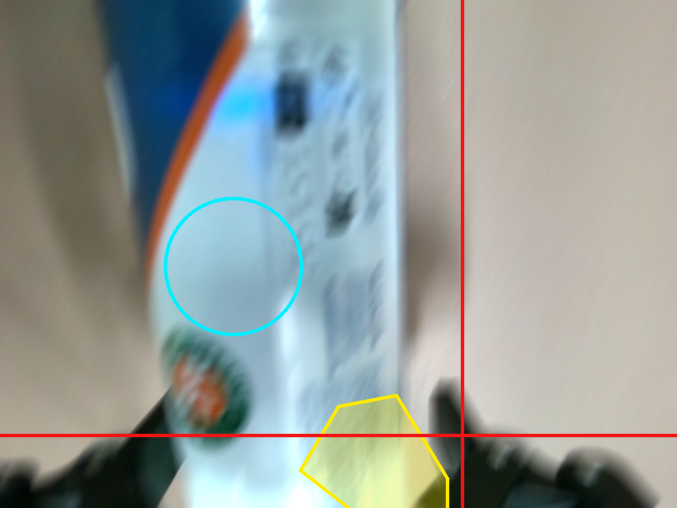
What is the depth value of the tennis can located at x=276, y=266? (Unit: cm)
Maybe 9.0 cm.

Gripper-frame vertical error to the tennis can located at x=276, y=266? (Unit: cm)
Looks like 6.6 cm up.

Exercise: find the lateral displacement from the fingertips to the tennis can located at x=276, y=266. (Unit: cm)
Around 0.4 cm to the left.

